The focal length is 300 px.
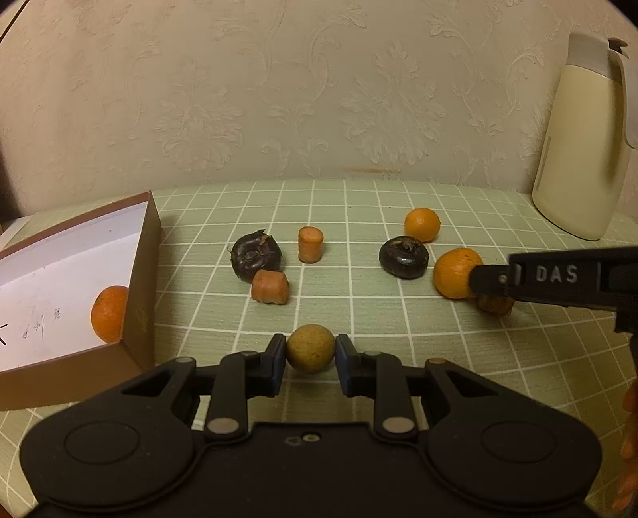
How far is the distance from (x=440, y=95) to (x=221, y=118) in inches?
11.16

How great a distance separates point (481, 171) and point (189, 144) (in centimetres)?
41.3

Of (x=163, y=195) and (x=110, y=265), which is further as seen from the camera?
(x=163, y=195)

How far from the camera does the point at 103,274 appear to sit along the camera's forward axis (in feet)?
0.763

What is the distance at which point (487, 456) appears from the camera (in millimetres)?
44

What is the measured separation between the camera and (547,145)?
26.5 cm

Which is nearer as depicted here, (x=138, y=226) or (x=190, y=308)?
(x=190, y=308)

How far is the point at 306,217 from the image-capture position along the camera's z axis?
0.293 meters

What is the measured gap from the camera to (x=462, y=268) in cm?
18.1

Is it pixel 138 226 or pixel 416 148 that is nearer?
pixel 138 226

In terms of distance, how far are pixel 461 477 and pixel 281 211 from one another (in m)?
0.288

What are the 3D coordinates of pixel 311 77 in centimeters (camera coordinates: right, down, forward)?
(-0.4, -23.0, 30.2)

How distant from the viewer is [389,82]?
0.981ft

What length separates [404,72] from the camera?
0.947 feet

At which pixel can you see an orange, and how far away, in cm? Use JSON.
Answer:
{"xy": [109, 313], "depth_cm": 15.1}

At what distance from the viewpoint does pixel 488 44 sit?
24.4cm

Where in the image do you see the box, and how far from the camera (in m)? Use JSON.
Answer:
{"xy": [140, 279], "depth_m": 0.179}

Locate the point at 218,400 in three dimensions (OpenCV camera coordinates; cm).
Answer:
(-2.5, 3.4, 7.0)

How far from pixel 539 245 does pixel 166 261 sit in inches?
14.91
